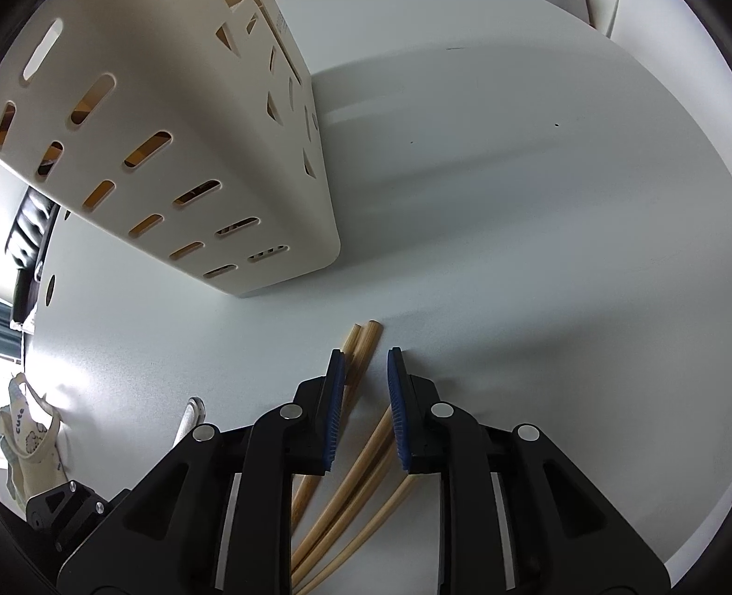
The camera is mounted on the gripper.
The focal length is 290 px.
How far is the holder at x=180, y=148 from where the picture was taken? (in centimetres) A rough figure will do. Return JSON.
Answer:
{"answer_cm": 6}
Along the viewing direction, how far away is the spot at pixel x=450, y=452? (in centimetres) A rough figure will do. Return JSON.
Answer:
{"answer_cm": 6}
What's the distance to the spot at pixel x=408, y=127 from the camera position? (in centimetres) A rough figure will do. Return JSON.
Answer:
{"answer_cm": 17}
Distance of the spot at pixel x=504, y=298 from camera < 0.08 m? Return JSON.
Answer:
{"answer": false}
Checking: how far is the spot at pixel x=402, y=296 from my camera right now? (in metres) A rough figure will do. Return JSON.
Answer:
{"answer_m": 0.14}
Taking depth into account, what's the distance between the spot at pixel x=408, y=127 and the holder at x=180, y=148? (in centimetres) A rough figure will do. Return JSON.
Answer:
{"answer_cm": 16}
